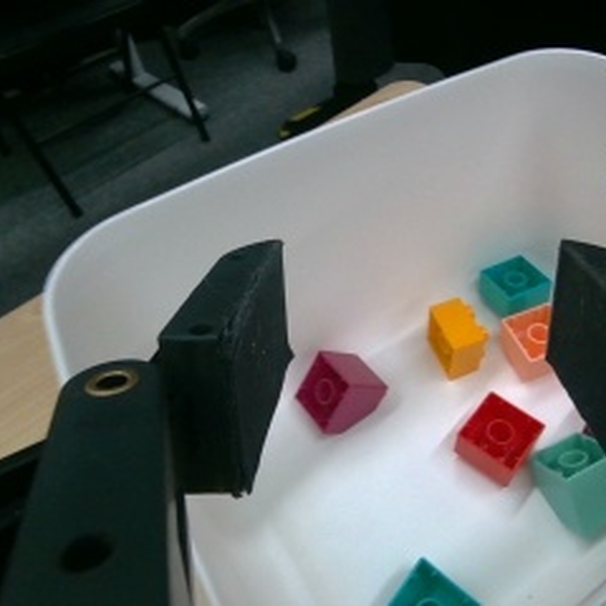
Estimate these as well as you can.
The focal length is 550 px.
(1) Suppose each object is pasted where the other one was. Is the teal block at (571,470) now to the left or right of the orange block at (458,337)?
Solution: Left.
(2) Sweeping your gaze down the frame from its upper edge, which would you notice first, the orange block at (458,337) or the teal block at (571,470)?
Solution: The orange block.
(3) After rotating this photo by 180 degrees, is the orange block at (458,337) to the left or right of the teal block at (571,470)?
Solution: Right.
